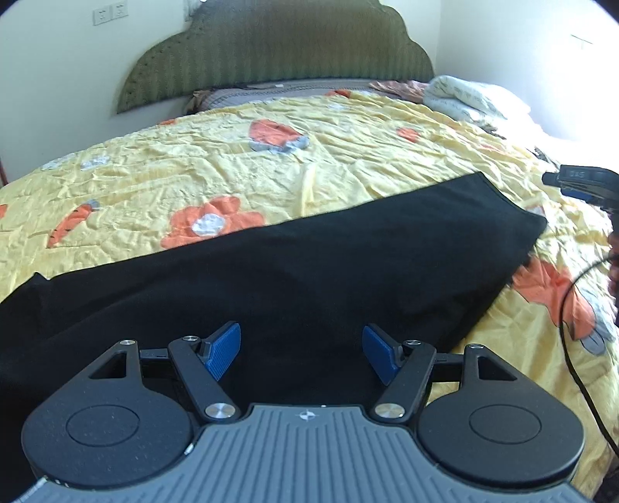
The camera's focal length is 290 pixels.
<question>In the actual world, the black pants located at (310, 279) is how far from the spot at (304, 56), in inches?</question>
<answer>It's about 60.8 in.</answer>
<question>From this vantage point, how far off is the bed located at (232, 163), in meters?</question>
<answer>It's about 0.371 m away.</answer>
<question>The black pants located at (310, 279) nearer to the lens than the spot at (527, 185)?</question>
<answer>yes</answer>
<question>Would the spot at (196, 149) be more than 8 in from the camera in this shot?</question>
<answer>yes</answer>
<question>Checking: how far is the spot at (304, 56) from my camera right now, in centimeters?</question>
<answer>Its depth is about 127.6 cm.</answer>
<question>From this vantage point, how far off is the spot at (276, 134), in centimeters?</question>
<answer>Depth: 47.6 cm.</answer>
